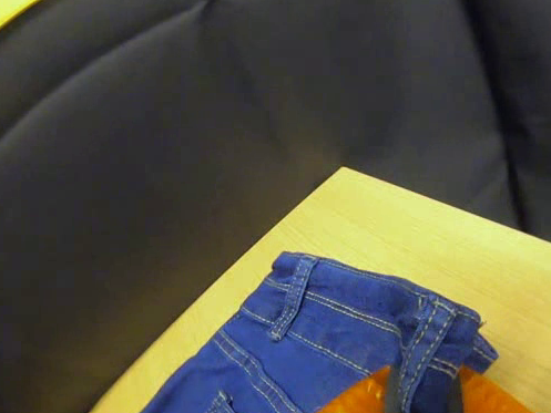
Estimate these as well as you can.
the spot at pixel <387, 244> distance to camera = 10 inches.
farther from camera (the spot at pixel <263, 88> vs the spot at pixel <294, 182>) = The spot at pixel <294, 182>.
the spot at pixel <512, 6> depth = 11 inches.
deeper object, the spot at pixel <378, 254> vs the spot at pixel <306, 115> = The spot at pixel <306, 115>.
camera-to-spot at pixel <232, 88> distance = 10 inches.
